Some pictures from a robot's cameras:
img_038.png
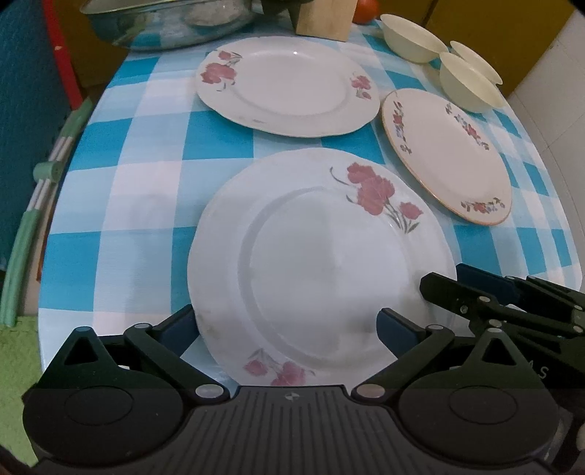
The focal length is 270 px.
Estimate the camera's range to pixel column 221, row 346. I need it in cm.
13.3 cm.
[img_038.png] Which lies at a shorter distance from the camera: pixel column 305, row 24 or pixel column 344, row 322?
Pixel column 344, row 322.
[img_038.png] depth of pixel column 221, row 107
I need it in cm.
18.9 cm.
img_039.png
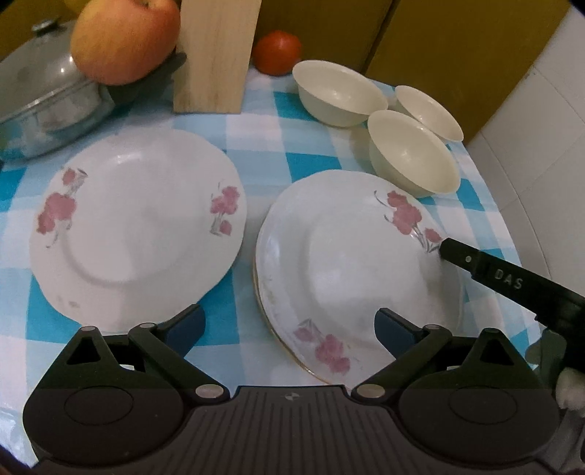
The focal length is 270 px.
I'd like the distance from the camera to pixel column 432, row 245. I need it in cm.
22.2 cm.
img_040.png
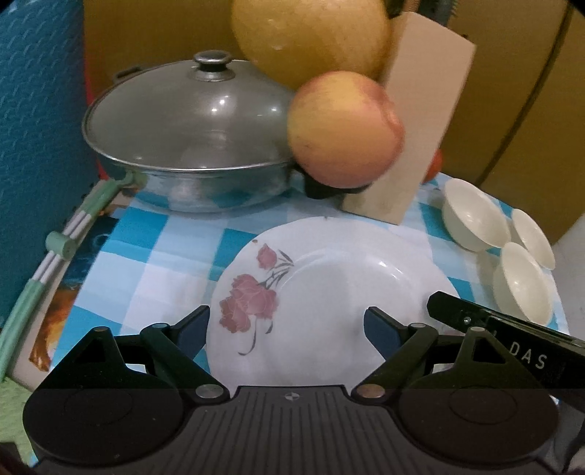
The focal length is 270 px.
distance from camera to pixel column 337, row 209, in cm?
28.5 cm.
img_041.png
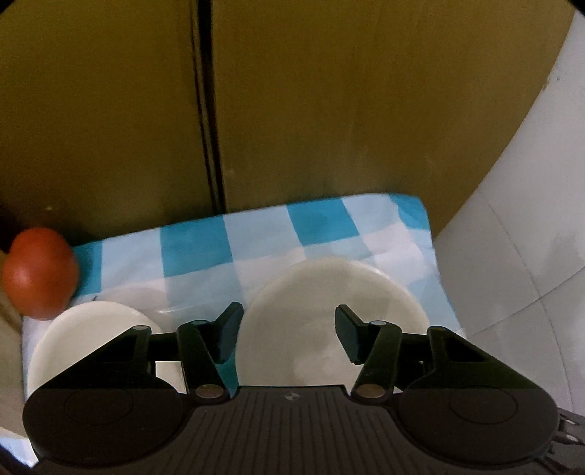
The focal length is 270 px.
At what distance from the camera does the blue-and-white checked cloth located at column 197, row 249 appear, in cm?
20.4 cm.
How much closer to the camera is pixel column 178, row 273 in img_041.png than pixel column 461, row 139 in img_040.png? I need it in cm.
16.0 cm.
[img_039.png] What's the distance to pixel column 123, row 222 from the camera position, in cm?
17.2 cm.
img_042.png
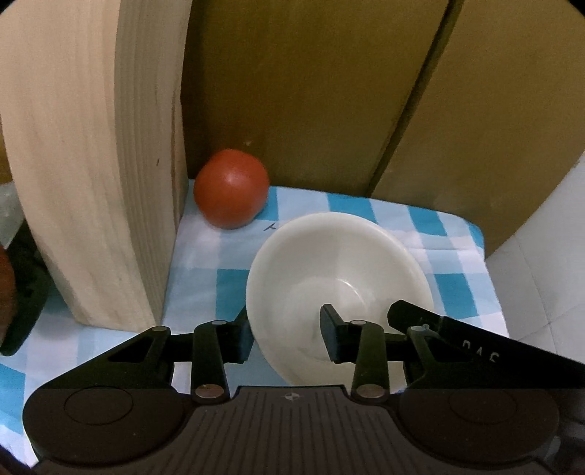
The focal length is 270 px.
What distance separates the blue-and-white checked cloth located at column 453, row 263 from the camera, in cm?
29.0 cm.
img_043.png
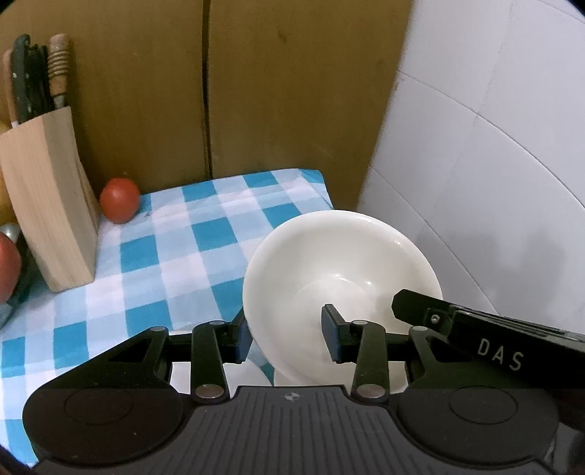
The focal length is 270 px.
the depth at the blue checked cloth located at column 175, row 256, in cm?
33.7 cm.
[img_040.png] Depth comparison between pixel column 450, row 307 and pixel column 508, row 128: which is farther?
Pixel column 508, row 128.
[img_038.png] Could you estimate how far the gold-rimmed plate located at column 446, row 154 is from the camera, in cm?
23.5 cm.
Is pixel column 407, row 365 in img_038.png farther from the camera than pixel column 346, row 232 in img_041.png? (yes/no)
No.
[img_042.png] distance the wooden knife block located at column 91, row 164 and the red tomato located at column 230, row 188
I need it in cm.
12.6 cm.
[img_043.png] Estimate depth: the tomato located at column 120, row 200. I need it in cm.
33.1 cm.
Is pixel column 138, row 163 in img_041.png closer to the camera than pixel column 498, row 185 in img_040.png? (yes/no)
Yes.
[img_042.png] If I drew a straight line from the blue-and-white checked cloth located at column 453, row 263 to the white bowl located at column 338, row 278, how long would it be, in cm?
19.5 cm.
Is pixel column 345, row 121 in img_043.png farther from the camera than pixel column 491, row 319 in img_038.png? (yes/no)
Yes.
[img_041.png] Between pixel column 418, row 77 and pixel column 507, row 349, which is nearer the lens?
Pixel column 418, row 77.
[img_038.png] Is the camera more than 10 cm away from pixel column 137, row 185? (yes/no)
Yes.
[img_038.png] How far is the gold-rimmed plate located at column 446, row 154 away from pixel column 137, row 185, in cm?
28.0 cm.
